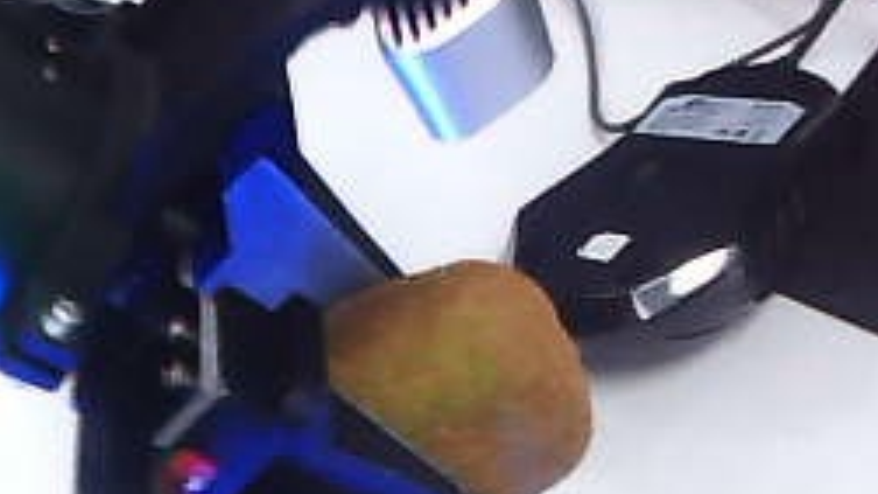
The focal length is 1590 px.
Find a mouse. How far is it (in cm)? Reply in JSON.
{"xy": [673, 197], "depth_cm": 41.7}
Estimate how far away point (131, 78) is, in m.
0.28
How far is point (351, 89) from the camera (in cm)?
52.0
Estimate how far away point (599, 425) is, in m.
0.42
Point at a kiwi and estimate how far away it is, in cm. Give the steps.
Location: (484, 376)
Edges: (370, 287), (582, 453)
Apparent span = sqrt((582 - 370)**2 + (453 - 287)**2) = 269 px
Physical span ~ 5.8 cm
Depth = focal length * physical span / apparent span = 1590 * 5.8 / 269 = 34.3 cm
